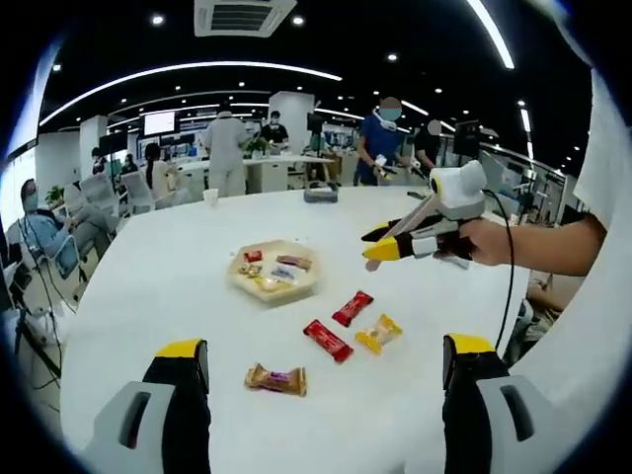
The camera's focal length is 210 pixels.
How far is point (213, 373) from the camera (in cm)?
22.9
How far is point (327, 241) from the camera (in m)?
0.631
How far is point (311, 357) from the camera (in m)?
0.281
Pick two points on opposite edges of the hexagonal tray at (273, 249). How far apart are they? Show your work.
Real span ≈ 20.2 cm
Edge pixels: (227, 271), (319, 271)
Span in the image = 319 - 227 = 92 px
